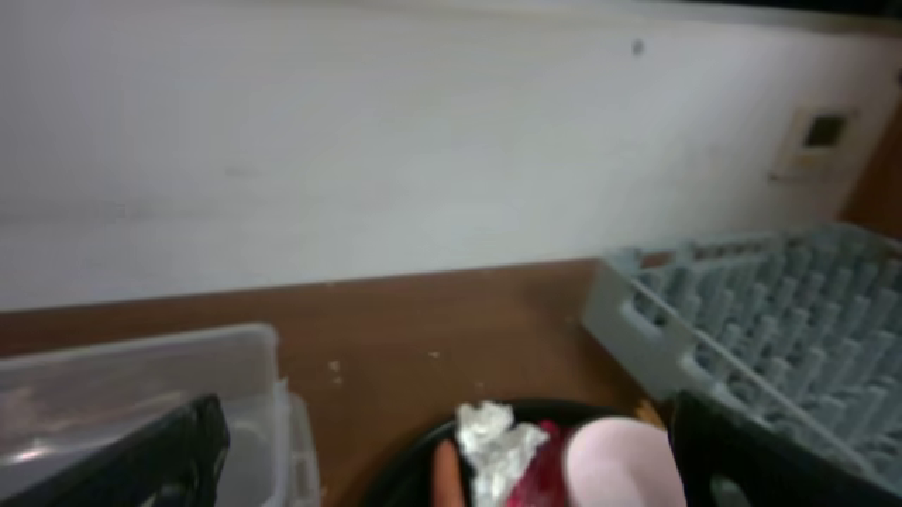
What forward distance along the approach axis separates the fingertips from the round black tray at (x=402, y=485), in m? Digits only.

0.192

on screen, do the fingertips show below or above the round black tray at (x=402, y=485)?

Above

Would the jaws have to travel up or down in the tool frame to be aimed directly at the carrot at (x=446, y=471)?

down

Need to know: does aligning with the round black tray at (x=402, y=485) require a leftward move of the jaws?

Yes

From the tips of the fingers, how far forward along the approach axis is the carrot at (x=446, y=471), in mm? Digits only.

196

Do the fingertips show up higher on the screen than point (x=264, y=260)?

No

